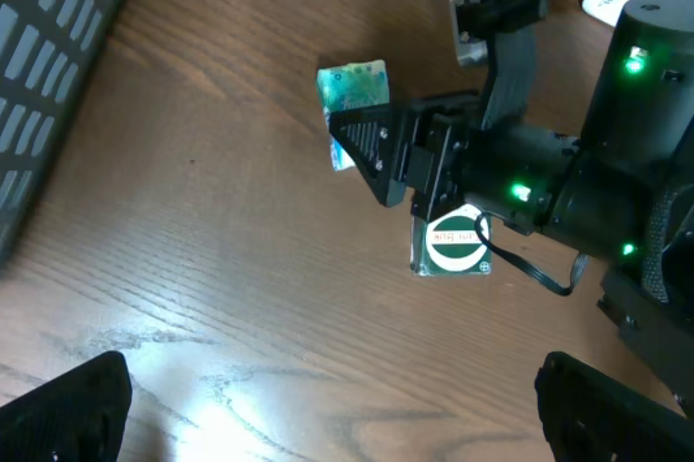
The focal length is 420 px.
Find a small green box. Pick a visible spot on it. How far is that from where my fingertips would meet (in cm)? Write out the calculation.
Where the fingertips would meet: pixel (325, 378), depth: about 9.5 cm
Small green box: pixel (449, 253), depth: about 34.4 cm
Ahead = object depth - fingertip depth = 34.4 - 9.5 = 24.9 cm
Right of the fingertips: about 9.9 cm
Down from the fingertips: about -1.4 cm
Distance = sqrt(ahead^2 + right^2 + down^2) = sqrt(24.9^2 + 9.9^2 + (-1.4)^2) = 26.8 cm
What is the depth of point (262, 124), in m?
0.336
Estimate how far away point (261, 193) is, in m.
0.340
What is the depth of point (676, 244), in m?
0.168
